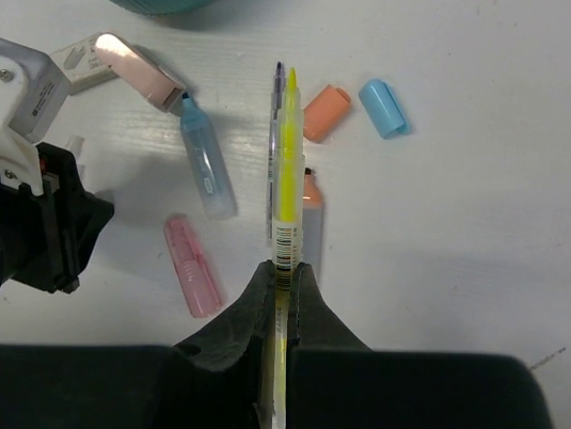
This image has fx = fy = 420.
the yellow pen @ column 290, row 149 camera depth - 13 centimeters
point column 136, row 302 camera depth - 37 centimeters
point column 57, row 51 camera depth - 35 centimeters
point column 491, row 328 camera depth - 31 centimeters
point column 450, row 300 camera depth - 32 centimeters
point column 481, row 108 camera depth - 30 centimeters
